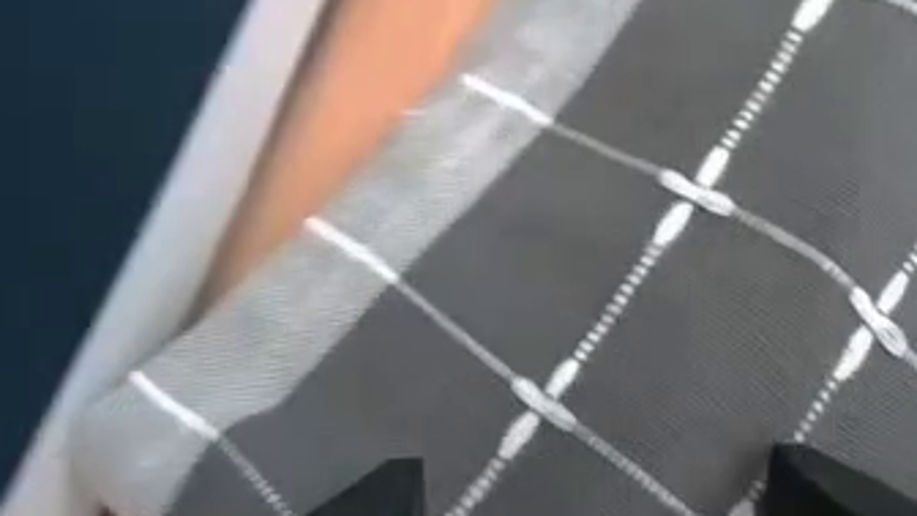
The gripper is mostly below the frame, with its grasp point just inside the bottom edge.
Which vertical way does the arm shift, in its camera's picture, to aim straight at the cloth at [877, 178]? up
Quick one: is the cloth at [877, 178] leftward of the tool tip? nope
